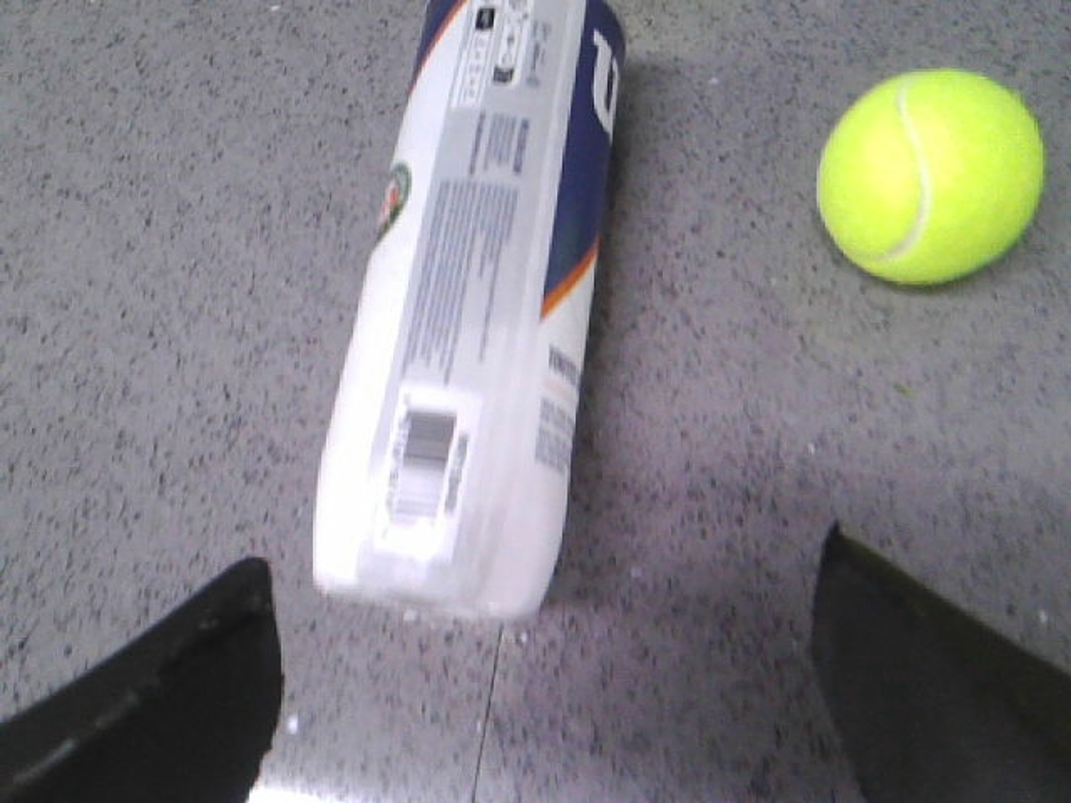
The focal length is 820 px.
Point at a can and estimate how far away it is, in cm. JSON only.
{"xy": [447, 450], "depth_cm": 21.7}
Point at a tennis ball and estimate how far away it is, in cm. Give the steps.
Pixel: (931, 171)
Opposite edges: (930, 71), (930, 283)
Span in pixels = 283 - 71 = 212 px
True span ≈ 6.5 cm
Distance from the camera = focal length · true span / span in pixels = 820 · 6.5 / 212 = 25.1 cm
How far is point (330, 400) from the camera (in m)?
0.304
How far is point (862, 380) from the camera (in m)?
0.282
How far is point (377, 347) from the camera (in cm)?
23.3
